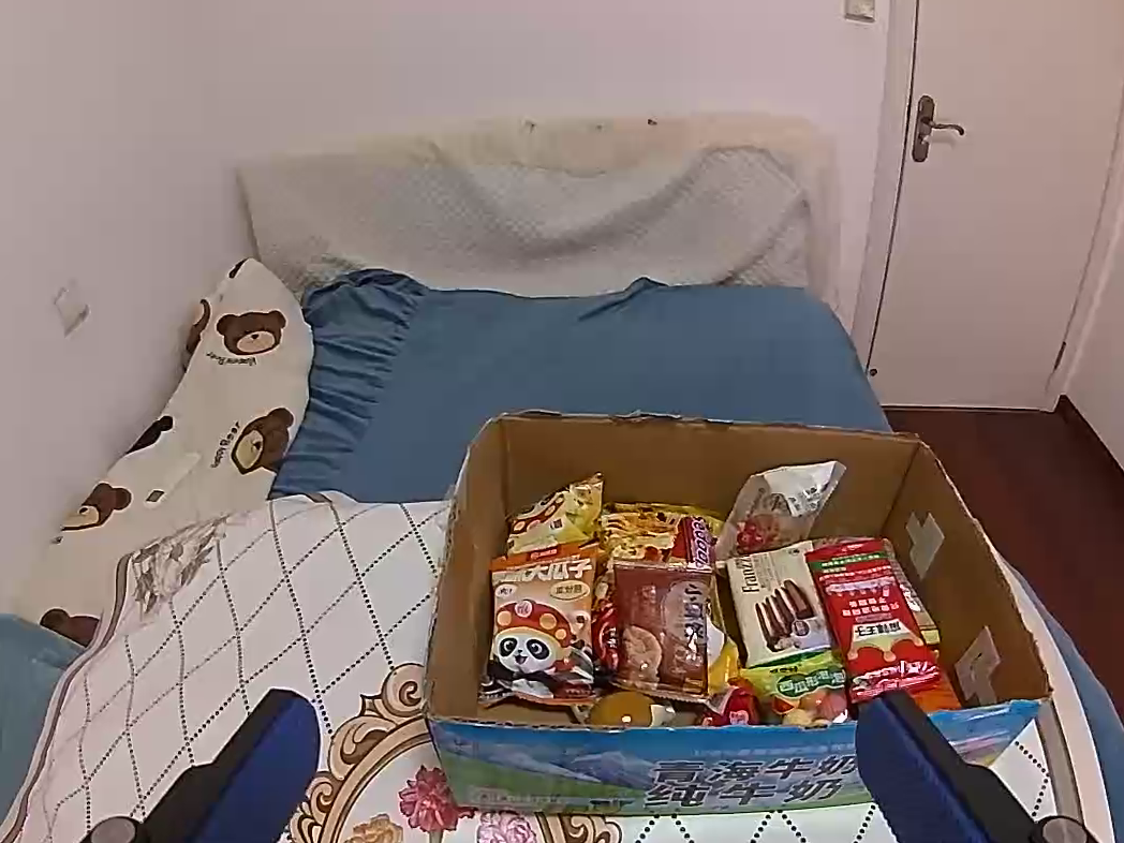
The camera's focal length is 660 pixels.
Suppose the arm on whichever side of the frame is closer handles the bear-print pillow located at (226, 405). Is that the right-side arm?
A: yes
B: no
Answer:
B
Say someone nudges the red packet located at (881, 625) straight away from the middle of the picture. Would it slide right or left?
A: right
B: left
Answer:
A
Counting pixel columns from the left edge, does the brown cookie packet located at (663, 625) sit in a higher-numbered column than the red packet located at (881, 625)?
A: no
B: yes
Answer:
A
Which way should the gripper drift, left or right, to bump into the bear-print pillow located at (226, 405)?
A: left
B: right
Answer:
A
